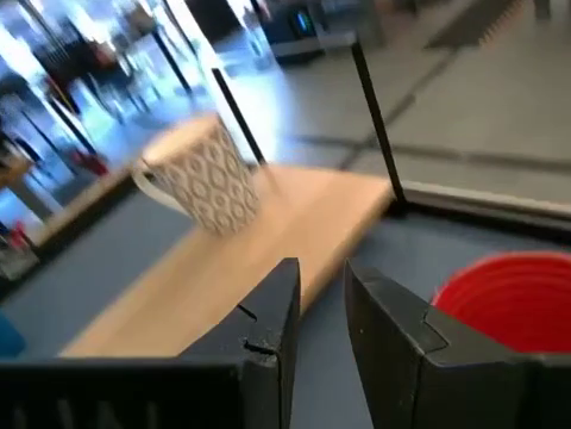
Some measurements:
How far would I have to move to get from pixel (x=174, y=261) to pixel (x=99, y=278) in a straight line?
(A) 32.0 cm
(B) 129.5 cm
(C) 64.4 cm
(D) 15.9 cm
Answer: (D) 15.9 cm
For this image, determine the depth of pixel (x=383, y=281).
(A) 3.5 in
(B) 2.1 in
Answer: (A) 3.5 in
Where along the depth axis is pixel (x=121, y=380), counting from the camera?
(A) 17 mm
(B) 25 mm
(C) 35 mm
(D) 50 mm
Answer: (C) 35 mm
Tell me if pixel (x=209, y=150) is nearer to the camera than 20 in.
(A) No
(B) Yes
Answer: (B) Yes
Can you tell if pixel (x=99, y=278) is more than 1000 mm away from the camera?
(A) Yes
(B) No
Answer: (B) No
